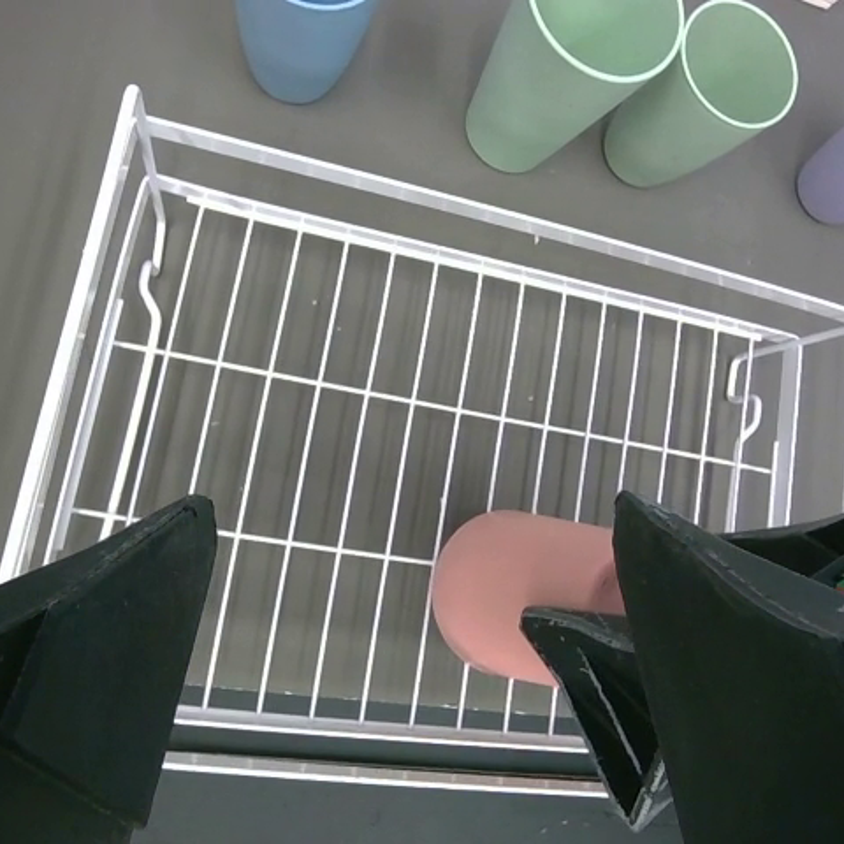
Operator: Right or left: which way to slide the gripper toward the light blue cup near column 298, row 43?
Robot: left
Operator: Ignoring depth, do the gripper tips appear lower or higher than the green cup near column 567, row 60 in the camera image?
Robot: Lower.
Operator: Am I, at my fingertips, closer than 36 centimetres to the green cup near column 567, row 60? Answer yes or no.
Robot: Yes.
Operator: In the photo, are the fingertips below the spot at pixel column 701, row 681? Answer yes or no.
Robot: No.
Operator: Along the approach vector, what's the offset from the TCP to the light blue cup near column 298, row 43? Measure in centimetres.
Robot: 29.6
